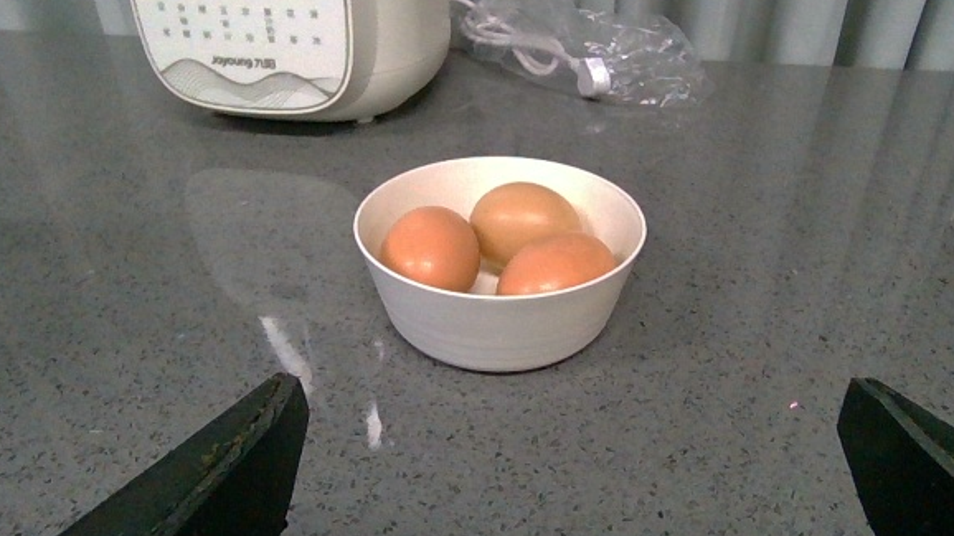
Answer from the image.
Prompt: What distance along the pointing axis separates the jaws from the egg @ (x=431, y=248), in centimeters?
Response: 15.3 cm ahead.

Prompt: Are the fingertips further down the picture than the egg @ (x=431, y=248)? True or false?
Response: True.

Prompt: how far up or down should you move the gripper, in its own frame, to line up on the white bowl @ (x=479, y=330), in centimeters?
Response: You'd move 7.3 cm down.

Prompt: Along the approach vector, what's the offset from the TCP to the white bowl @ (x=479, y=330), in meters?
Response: That'd be 0.112 m.

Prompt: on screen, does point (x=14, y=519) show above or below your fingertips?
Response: In the picture, point (x=14, y=519) is below the fingertips.

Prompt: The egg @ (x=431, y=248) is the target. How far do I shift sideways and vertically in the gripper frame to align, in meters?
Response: You'd move 0.039 m left and 0.063 m down.

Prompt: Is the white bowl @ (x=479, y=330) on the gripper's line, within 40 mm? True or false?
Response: False.

